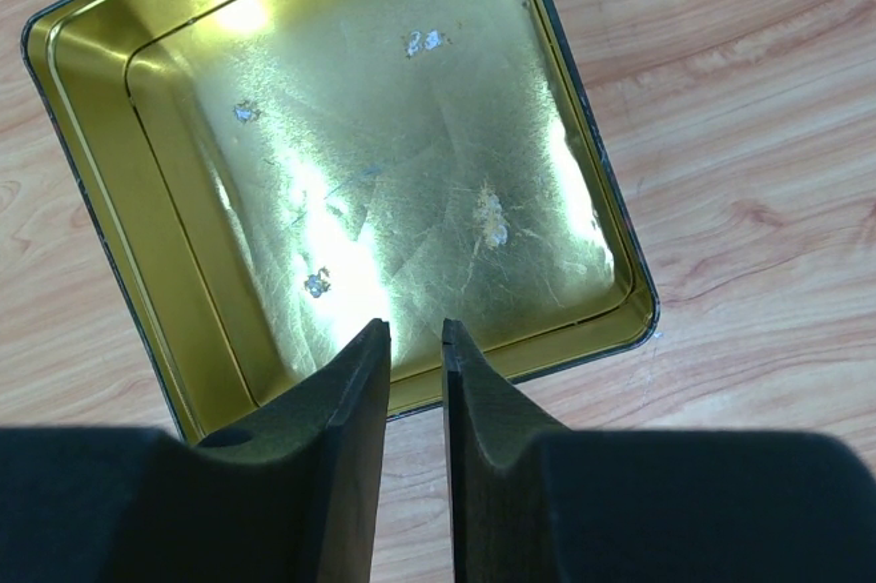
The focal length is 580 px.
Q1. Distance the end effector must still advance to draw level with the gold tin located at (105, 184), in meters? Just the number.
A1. 0.070

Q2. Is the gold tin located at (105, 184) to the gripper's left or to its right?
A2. left

